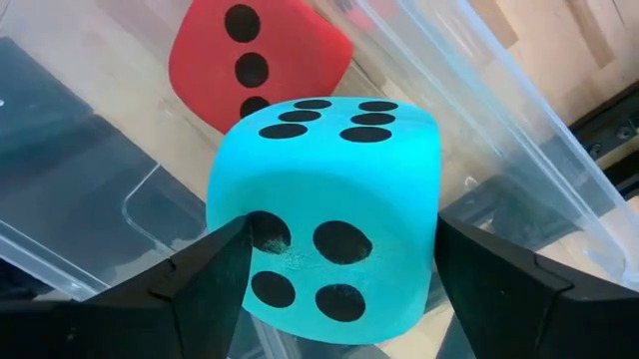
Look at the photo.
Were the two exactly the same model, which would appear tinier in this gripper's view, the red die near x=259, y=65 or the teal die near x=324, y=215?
the red die
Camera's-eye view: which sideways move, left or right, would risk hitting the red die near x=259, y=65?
left
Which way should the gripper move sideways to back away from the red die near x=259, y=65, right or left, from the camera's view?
right
